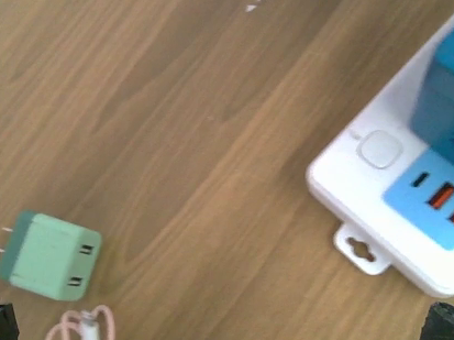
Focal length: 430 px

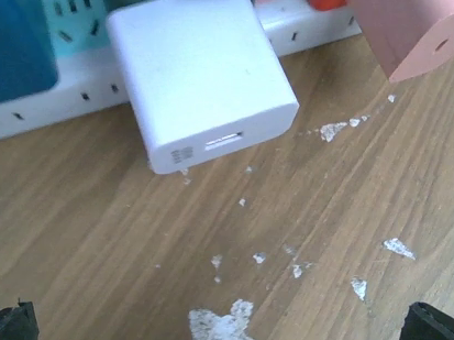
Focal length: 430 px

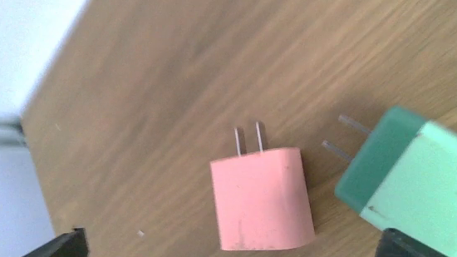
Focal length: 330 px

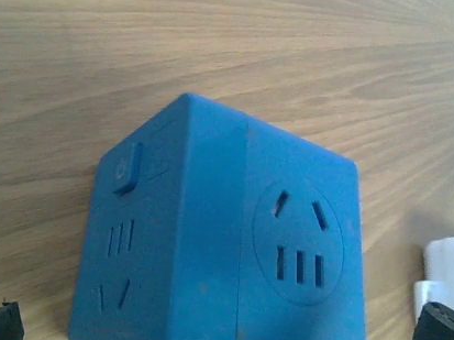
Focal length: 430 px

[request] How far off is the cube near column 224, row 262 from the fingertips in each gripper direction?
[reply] 0.1 inches right, 0.8 inches up and 0.1 inches back in the gripper frame.
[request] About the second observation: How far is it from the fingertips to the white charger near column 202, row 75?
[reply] Around 3.0 inches, I'd say.
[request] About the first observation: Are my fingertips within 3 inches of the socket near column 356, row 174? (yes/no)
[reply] no
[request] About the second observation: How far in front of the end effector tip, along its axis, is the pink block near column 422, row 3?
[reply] Looks like 3.1 inches.
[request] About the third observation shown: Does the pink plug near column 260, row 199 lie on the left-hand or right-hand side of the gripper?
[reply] Right.
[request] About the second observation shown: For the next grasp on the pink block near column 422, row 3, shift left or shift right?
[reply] Confirmed: right.
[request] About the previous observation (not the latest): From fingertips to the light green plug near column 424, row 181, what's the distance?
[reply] Distance is 2.7 inches.
